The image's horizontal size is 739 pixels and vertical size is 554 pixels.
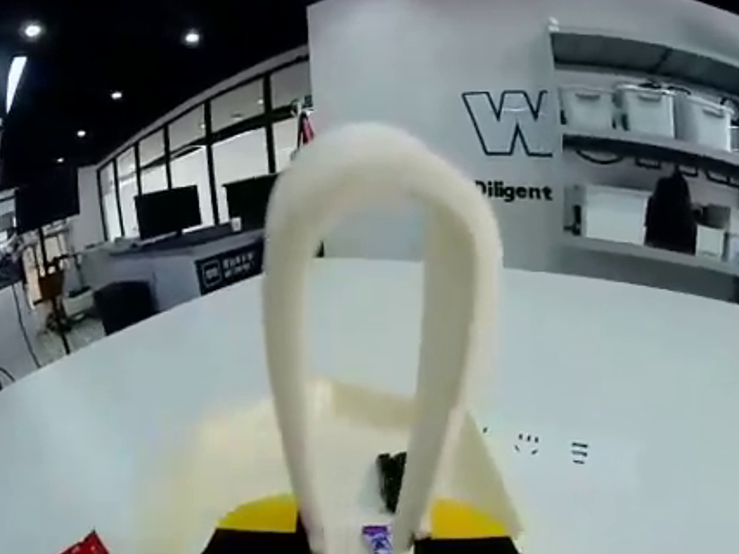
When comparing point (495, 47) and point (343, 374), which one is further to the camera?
point (495, 47)

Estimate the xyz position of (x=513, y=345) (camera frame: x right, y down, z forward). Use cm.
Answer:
(17.7, 7.9, 41.6)

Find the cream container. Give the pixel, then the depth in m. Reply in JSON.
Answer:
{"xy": [217, 504], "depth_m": 0.179}

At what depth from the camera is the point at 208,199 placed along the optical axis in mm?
4482

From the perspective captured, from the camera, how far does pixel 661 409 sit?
0.822 feet

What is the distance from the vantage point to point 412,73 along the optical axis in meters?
2.731

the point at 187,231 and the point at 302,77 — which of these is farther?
the point at 302,77

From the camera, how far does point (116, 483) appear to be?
0.662 feet

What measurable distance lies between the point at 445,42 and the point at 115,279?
332.0cm

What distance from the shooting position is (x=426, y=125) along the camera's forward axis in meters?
2.860

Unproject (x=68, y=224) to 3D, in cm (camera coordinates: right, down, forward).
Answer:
(-398.8, -89.5, 362.3)

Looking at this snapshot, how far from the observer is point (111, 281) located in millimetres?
2472

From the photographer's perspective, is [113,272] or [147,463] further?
[113,272]

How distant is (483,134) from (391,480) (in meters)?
2.998

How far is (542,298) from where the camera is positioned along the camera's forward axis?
588 mm

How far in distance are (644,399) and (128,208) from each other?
643.1 cm

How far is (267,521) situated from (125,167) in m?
6.530

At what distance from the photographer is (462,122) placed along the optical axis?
2759 mm
